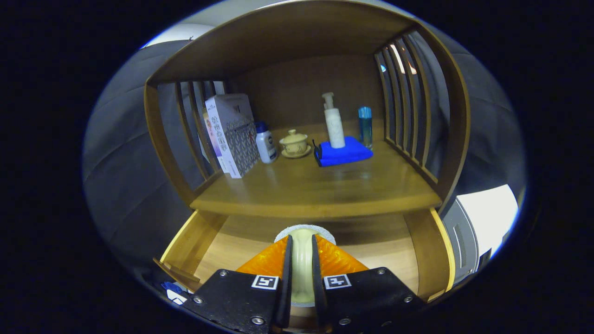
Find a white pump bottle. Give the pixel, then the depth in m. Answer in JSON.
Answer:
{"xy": [334, 123], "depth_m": 0.386}

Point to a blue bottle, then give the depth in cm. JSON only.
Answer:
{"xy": [365, 125], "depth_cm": 36.2}

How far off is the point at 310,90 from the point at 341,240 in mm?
480

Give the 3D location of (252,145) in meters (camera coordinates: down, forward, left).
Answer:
(-0.097, 0.444, 0.147)

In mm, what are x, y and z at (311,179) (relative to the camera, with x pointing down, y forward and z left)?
(16, 317, -23)

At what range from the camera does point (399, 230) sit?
255 mm

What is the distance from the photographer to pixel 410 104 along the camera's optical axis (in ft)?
0.713

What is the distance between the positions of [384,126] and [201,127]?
568mm

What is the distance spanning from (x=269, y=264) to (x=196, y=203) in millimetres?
311

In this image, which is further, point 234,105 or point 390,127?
point 390,127

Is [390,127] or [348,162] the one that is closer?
[348,162]

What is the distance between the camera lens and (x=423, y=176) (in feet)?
0.760

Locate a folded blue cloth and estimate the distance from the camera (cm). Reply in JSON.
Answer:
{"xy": [345, 153], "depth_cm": 35.8}

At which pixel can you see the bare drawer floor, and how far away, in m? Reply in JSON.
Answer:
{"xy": [376, 248], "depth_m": 0.237}

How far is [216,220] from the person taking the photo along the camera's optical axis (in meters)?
0.348

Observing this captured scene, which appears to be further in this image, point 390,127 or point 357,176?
point 390,127

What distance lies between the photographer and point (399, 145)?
0.353 meters

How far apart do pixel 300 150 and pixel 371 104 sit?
11.60 inches

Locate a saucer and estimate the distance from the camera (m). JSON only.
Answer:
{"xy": [299, 155], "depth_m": 0.419}

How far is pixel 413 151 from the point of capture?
10.68 inches

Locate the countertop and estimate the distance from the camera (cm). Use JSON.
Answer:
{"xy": [320, 188], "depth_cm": 28.4}

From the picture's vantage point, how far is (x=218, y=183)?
1.241ft

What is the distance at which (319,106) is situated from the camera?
1.446ft
